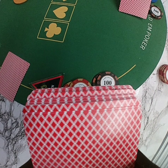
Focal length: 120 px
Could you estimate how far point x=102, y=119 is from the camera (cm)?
I'd say 5.6 cm.

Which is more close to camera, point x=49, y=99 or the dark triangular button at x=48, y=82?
Point x=49, y=99 is in front.

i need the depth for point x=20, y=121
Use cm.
Point x=20, y=121 sits about 21.2 cm away.

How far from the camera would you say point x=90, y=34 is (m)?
Estimated at 0.212 m.

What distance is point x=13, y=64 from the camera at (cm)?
Somewhere near 20.9 cm.

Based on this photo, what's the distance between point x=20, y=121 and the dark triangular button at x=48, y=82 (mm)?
Straight line: 105 mm.

